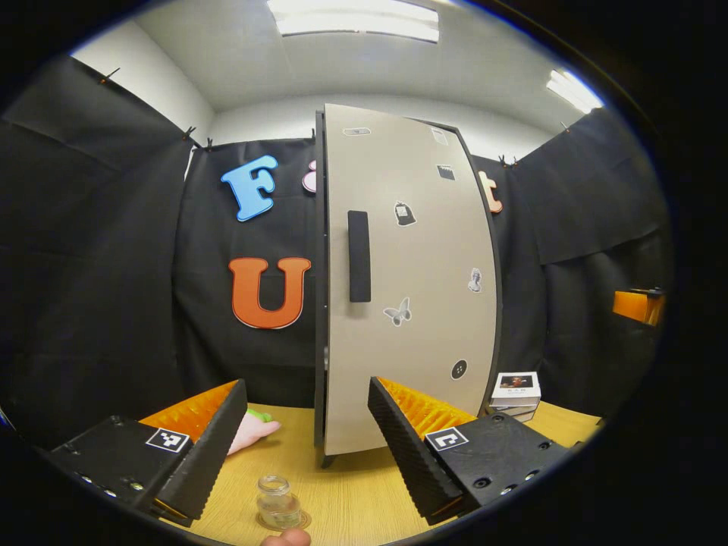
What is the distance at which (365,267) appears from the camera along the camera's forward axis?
0.414 m

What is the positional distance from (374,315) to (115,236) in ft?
2.857

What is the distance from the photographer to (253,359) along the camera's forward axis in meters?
0.791

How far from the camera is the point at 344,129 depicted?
0.469m

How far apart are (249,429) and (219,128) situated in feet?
6.951

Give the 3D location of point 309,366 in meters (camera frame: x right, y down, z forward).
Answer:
(-0.189, 0.393, 0.816)

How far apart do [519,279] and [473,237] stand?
2.558ft

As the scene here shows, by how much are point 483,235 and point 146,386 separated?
119.9 cm

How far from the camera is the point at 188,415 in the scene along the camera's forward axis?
0.076m

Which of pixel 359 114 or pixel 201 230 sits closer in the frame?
pixel 359 114

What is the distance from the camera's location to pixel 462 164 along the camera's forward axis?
0.548 meters

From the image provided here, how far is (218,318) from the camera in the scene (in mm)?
788

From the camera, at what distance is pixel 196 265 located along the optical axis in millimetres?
786

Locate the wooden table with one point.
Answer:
[353, 493]

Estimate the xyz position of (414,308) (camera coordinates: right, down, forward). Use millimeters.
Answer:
(97, 74, 446)

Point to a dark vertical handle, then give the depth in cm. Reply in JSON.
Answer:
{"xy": [359, 256], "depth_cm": 41.5}

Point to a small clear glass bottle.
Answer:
(277, 499)

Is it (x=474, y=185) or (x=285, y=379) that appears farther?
(x=285, y=379)

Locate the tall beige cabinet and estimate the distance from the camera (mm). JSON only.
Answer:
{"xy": [414, 303], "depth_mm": 447}

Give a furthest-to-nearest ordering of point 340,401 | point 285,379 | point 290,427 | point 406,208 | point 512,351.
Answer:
1. point 512,351
2. point 285,379
3. point 290,427
4. point 406,208
5. point 340,401

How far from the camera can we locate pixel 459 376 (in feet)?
1.501
